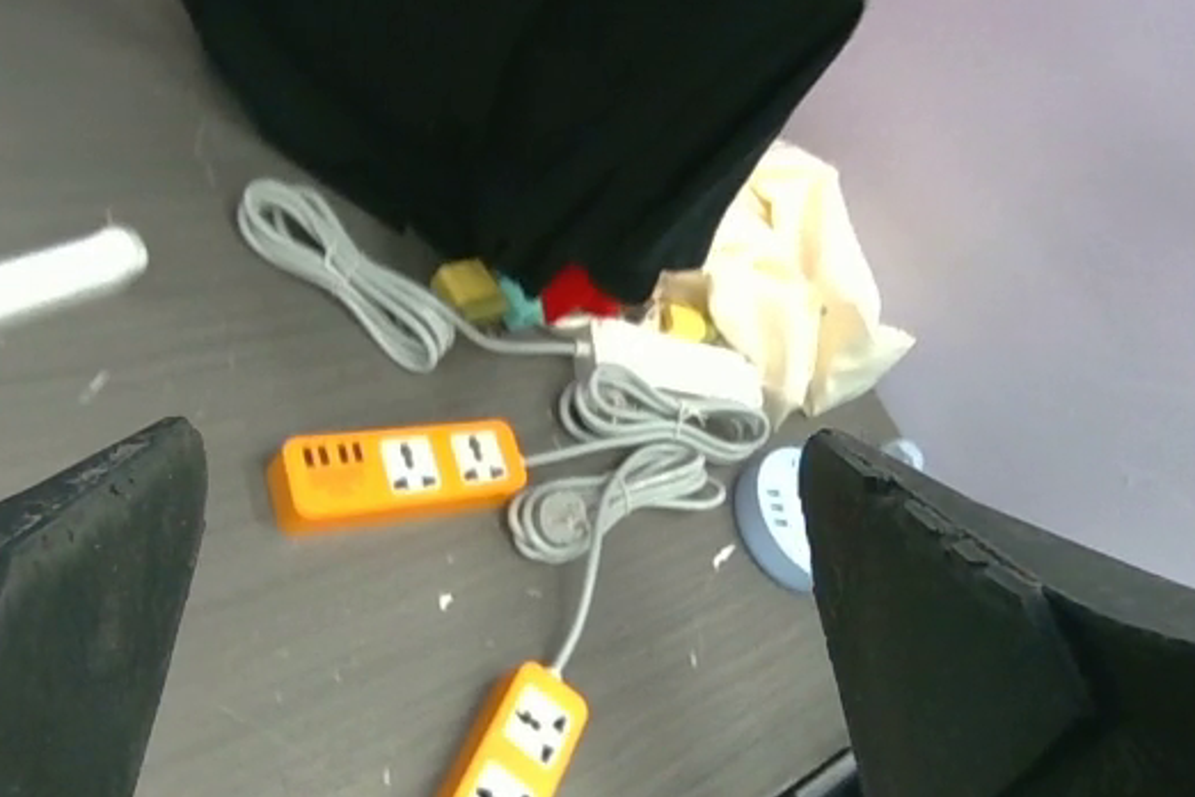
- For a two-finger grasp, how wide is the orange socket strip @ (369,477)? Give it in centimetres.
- The orange socket strip @ (369,477): about 5.4 centimetres.
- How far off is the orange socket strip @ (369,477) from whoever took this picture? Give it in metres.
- Looks like 0.584 metres.
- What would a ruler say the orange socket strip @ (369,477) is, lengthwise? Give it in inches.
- Looks like 6.4 inches.
